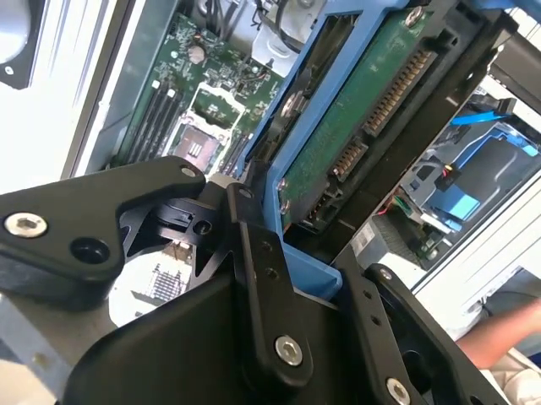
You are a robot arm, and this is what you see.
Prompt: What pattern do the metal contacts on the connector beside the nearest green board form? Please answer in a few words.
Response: Evenly spaced parallel rows

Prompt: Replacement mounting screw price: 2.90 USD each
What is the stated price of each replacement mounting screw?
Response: 2.90 USD

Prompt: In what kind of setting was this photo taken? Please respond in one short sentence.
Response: The photo shows a workspace with opened computer equipment and exposed electronic components.

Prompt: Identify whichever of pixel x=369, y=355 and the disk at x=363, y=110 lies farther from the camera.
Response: The more distant is the disk at x=363, y=110.

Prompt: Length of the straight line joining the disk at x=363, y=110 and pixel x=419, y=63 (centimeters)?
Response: ~2.0 cm

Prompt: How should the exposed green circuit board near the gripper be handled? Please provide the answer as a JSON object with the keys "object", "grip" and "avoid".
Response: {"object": "exposed green circuit board", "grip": "hold gently by the surrounding frame", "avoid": "touching the board surface or the metal contacts"}

